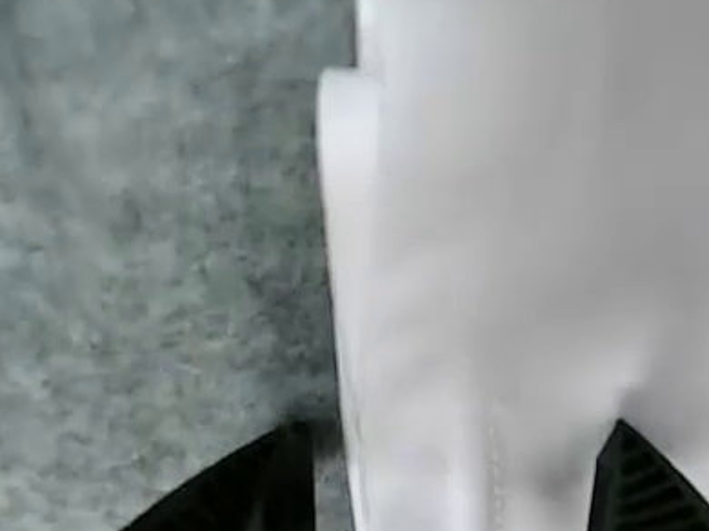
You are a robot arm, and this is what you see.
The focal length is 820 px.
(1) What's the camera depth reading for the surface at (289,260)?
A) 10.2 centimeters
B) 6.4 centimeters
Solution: A
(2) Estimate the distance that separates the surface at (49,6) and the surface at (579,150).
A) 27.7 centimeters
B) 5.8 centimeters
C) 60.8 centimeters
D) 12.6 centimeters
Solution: B
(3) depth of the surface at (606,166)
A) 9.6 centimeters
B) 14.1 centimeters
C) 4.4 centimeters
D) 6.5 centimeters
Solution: A
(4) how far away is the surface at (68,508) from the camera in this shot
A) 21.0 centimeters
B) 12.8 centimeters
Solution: B
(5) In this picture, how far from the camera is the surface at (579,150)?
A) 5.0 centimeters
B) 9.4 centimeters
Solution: B
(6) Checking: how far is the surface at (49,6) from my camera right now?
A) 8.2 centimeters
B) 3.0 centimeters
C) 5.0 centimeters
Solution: A
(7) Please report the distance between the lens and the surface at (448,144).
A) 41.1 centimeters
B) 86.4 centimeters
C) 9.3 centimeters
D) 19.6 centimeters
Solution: C
